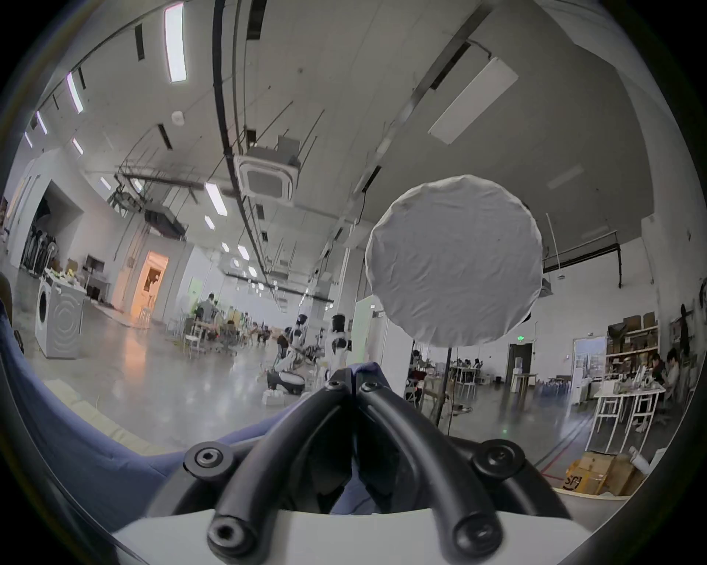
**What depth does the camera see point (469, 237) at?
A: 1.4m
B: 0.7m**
B: 0.7m

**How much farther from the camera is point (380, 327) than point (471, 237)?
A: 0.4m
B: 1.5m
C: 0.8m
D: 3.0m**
D: 3.0m

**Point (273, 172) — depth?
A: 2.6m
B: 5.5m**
A: 2.6m

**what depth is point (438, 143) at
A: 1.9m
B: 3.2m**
B: 3.2m

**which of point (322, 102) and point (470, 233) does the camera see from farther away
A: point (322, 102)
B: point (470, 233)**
A: point (322, 102)

